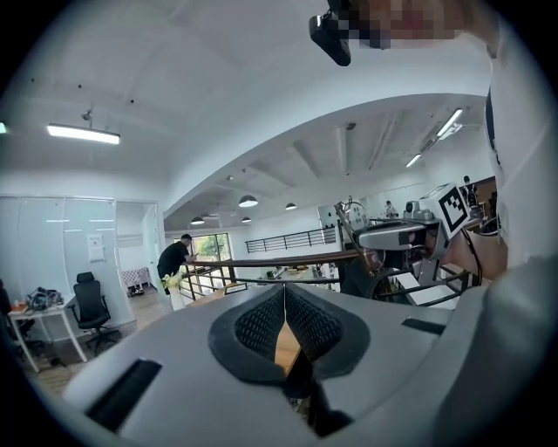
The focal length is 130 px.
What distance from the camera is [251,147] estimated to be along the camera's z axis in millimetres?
1328

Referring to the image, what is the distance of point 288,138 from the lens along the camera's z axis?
1241 mm

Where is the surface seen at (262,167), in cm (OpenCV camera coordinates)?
(-66.7, -217.3, 497.1)

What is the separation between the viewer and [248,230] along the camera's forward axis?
941.7cm

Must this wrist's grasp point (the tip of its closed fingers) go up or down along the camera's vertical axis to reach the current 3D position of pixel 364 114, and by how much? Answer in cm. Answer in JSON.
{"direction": "up", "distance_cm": 110.0}

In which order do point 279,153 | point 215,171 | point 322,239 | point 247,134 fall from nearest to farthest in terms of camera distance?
point 247,134 → point 215,171 → point 279,153 → point 322,239

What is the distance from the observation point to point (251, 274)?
9.583 metres

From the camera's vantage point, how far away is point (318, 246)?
26.352 feet

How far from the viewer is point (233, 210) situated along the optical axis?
740.5 cm

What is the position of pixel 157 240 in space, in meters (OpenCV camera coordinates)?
(-2.855, 0.432, 2.415)

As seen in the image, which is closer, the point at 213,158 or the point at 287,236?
the point at 213,158

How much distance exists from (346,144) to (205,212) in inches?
293.85

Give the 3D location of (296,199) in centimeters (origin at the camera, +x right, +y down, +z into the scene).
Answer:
(105.7, -139.7, 803.1)

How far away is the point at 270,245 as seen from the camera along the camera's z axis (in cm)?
890.4

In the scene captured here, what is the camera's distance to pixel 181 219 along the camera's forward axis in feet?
18.314

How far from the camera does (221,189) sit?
19.283 feet

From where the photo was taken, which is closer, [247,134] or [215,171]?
[247,134]

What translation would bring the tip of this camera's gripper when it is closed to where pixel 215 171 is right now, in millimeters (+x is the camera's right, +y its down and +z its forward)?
(-871, -736, 1508)

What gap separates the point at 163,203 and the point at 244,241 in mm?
7062

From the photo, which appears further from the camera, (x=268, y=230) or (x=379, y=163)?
(x=268, y=230)

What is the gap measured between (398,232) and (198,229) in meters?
7.587

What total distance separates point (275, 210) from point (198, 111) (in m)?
6.919

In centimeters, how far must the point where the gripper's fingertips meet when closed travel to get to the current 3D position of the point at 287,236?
854.9

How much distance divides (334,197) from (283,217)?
3.403m

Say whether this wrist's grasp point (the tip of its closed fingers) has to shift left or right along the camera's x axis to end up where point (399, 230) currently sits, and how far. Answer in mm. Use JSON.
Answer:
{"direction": "right", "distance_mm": 167}

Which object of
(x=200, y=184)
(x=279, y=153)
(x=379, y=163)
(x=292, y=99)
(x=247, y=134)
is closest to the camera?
(x=292, y=99)

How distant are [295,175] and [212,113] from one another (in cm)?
505.2
